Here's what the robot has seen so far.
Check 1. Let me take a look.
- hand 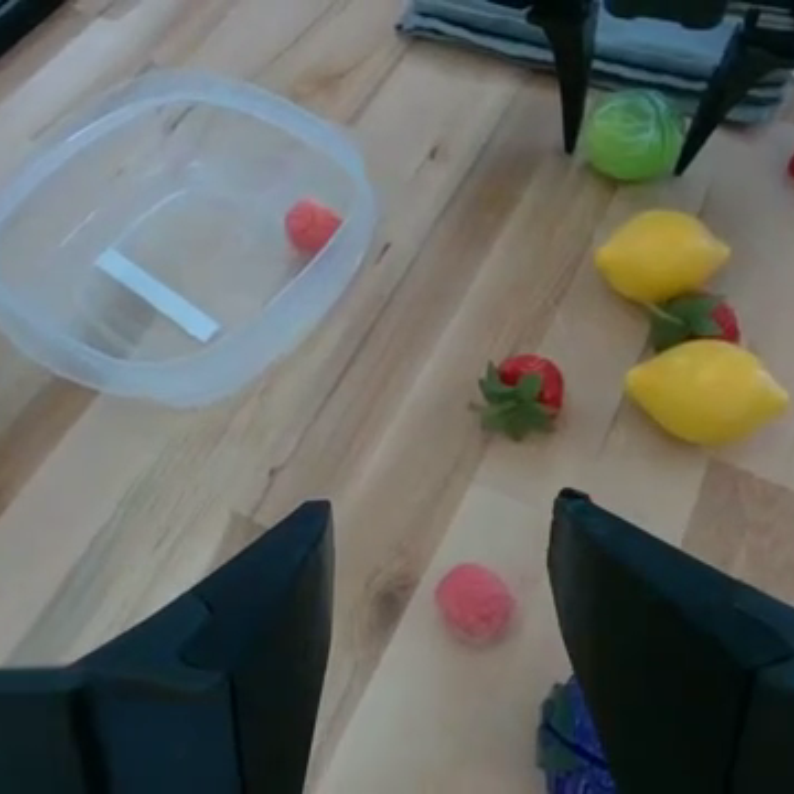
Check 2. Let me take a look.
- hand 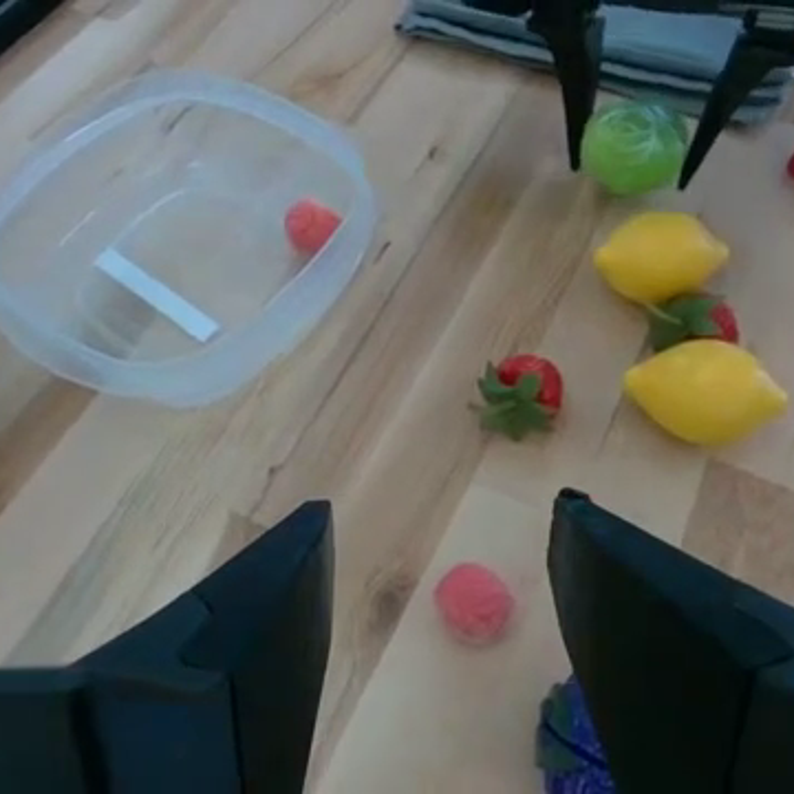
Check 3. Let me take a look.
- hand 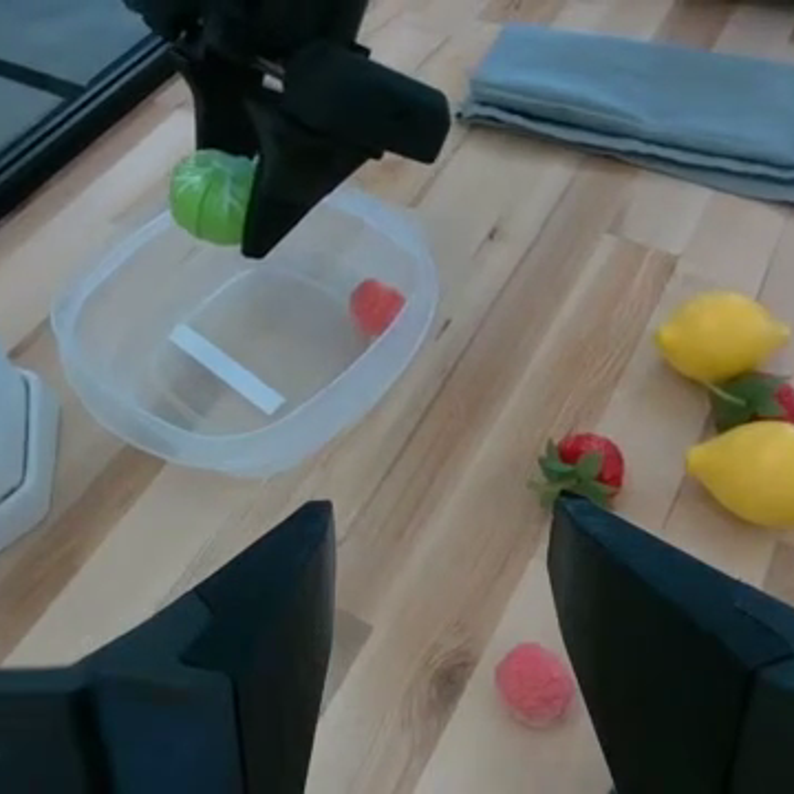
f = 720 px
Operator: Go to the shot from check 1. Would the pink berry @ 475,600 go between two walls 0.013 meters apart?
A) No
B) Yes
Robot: A)
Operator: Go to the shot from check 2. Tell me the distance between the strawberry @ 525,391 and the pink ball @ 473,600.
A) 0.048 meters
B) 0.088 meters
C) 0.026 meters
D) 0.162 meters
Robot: B)
